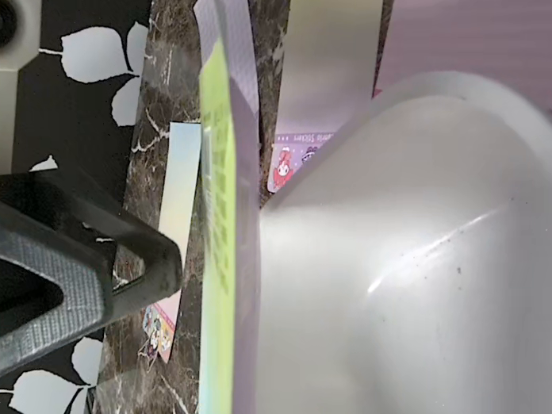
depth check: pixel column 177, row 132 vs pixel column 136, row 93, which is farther pixel column 136, row 93
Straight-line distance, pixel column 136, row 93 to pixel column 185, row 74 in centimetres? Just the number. 24.7
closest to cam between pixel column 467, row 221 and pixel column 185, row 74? pixel column 467, row 221
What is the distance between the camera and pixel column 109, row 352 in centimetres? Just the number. 70.2
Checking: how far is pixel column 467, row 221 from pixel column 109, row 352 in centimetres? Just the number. 60.7
